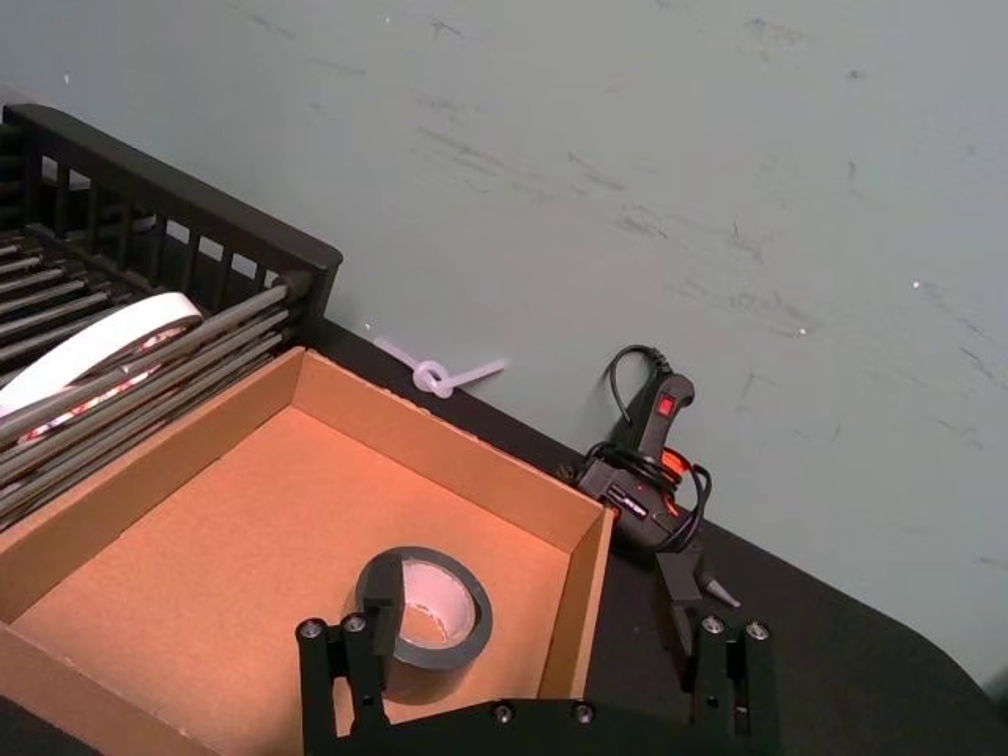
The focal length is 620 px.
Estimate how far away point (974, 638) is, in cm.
41.9
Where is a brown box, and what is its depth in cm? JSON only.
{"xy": [159, 586], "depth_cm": 24.5}
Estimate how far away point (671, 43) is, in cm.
33.8
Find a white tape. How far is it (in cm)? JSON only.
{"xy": [151, 322], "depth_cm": 23.3}
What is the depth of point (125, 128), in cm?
46.7
